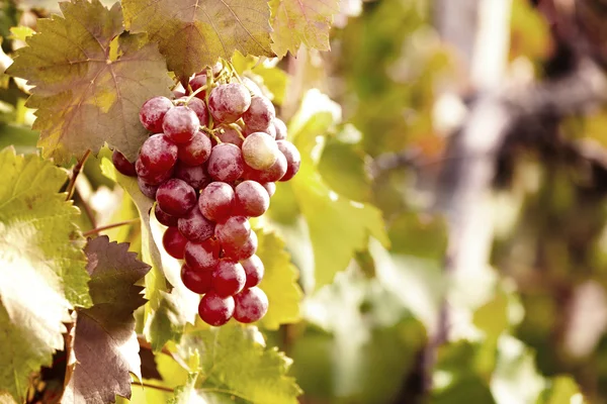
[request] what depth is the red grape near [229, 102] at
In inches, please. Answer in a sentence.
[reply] In camera coordinates, the red grape near [229, 102] has a depth of 21.5 inches.
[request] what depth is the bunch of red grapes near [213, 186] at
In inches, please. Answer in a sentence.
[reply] In camera coordinates, the bunch of red grapes near [213, 186] has a depth of 21.3 inches.
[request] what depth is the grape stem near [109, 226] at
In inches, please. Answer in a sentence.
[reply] In camera coordinates, the grape stem near [109, 226] has a depth of 24.5 inches.
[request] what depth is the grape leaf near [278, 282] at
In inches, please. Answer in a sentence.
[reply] In camera coordinates, the grape leaf near [278, 282] has a depth of 27.8 inches.
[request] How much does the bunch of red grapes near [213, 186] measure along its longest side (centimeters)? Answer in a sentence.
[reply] In the real world, the longest dimension of the bunch of red grapes near [213, 186] is about 13.8 centimeters.
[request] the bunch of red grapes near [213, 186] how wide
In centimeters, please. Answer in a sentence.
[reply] The real-world width of the bunch of red grapes near [213, 186] is close to 8.6 centimeters.
